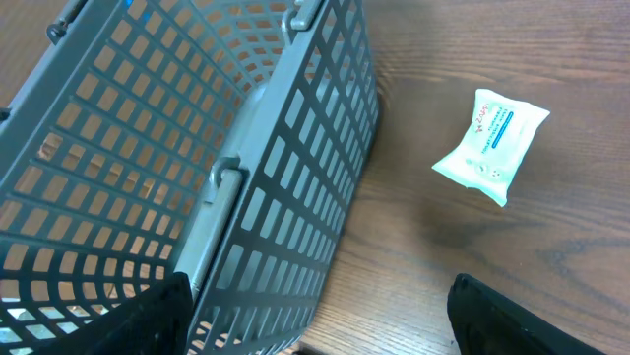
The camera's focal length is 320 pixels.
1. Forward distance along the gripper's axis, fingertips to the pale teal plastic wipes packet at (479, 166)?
263 mm
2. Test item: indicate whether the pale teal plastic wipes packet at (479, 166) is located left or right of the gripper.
right
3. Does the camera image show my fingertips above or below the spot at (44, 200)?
below
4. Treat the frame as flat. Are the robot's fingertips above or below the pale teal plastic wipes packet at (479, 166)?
below
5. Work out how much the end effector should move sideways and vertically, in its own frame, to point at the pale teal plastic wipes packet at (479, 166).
right: 186 mm, down: 76 mm
